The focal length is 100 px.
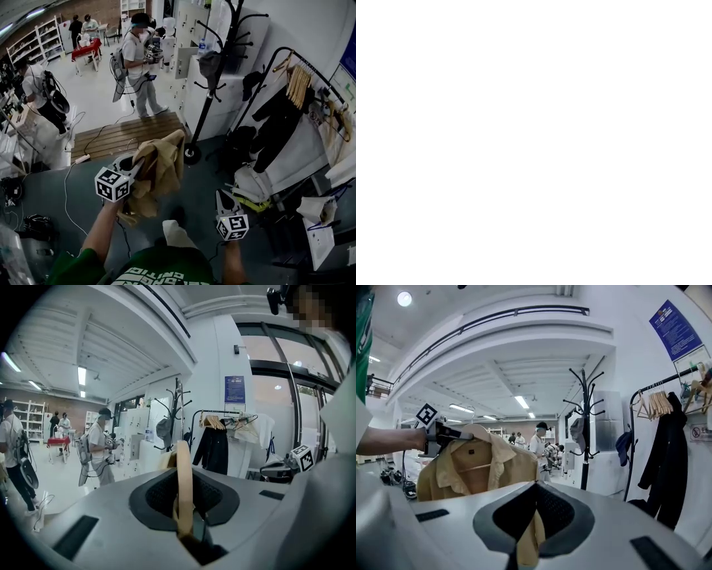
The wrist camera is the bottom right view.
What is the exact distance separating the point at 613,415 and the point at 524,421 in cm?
411.2

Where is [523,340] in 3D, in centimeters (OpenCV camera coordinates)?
(-13.3, -110.1, 104.0)

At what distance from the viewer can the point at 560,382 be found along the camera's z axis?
8.565ft

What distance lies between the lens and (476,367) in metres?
1.797

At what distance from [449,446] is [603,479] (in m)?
1.267

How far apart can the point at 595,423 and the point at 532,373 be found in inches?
74.69

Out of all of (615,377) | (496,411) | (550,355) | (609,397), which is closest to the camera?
(609,397)

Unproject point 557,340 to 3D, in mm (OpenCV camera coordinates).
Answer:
(279, -1105, 1021)

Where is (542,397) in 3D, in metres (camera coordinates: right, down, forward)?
(0.314, -1.134, 3.632)

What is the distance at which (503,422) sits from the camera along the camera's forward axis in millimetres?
4937

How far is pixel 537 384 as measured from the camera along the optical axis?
2753 millimetres

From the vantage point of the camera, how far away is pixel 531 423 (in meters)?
4.708

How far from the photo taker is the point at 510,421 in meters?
4.826

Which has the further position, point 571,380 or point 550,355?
point 571,380

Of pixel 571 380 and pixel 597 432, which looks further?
pixel 571 380

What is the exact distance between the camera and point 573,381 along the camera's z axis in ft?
8.133

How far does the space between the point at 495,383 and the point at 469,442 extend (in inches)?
107.03

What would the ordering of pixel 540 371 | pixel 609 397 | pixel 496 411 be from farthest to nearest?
pixel 496 411 > pixel 540 371 > pixel 609 397

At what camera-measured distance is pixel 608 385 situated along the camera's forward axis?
4.027ft

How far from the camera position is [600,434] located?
907mm

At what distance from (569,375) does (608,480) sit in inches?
91.06

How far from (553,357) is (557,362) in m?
0.185

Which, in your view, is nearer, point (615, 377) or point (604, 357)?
point (615, 377)
